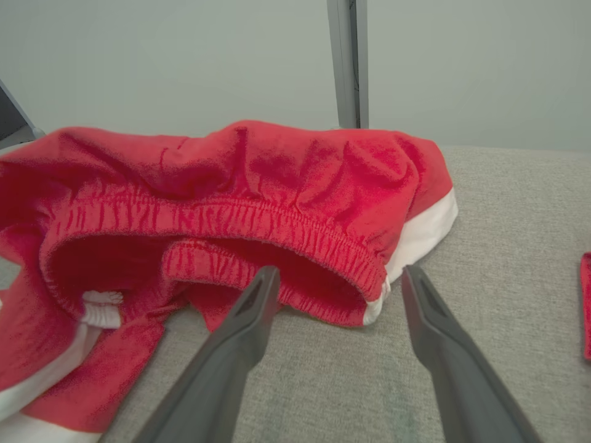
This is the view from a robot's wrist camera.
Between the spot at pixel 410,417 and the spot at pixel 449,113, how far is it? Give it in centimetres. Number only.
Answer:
58.2
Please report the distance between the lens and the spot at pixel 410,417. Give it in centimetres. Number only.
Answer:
11.7
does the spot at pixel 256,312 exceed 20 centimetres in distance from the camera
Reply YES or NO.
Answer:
NO
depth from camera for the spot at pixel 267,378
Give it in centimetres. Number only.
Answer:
14.2
